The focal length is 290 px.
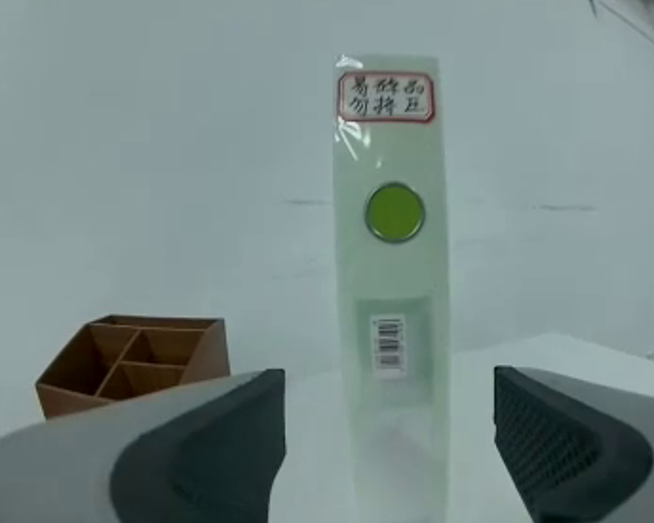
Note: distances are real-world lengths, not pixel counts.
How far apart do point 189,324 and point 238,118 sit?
0.48 m

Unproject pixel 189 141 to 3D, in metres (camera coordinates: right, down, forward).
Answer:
(-0.327, -0.266, 0.622)

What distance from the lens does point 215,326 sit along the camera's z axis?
0.37 meters

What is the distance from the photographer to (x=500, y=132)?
0.67 m

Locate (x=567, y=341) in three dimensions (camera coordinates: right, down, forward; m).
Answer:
(0.465, 0.175, 0.439)

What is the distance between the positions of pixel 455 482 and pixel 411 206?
25.0cm

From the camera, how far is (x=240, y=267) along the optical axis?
2.152ft

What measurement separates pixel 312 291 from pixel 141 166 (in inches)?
19.52

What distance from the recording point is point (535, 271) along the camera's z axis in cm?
71.1

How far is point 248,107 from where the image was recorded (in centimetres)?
62.4

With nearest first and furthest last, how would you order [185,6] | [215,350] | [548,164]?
[215,350]
[185,6]
[548,164]

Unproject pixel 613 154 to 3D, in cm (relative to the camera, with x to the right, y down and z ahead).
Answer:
(107.0, -39.4, 70.1)

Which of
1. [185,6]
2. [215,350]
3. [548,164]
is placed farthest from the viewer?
[548,164]

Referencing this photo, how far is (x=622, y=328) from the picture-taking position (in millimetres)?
763

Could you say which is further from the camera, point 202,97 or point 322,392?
point 202,97

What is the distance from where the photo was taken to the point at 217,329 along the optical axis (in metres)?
0.38

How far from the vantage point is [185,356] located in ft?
1.20

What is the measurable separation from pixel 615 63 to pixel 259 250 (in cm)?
160.9

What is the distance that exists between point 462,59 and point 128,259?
102.3 cm

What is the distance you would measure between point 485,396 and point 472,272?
0.43 m

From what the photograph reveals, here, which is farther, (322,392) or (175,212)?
(175,212)

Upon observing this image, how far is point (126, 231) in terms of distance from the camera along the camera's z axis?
2.066 feet

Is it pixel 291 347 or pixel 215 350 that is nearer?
pixel 215 350
